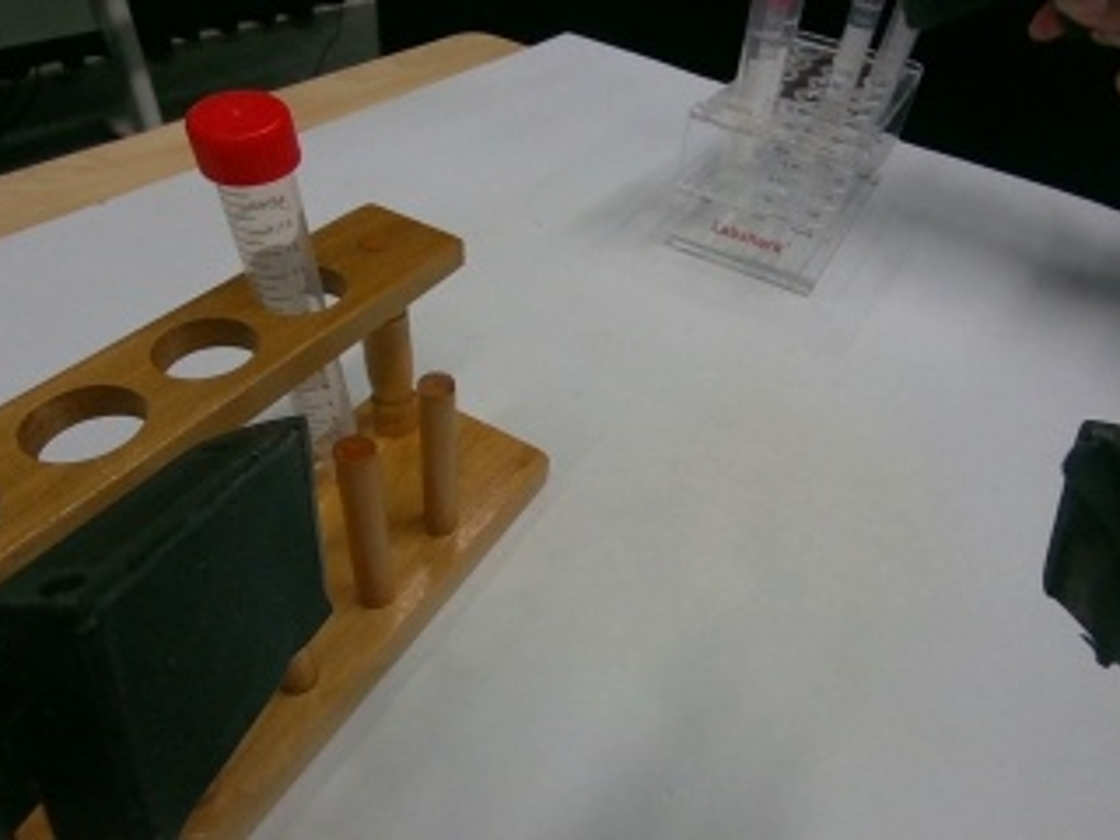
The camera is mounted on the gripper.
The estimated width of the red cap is 0.8 inches.
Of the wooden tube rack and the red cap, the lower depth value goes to the red cap.
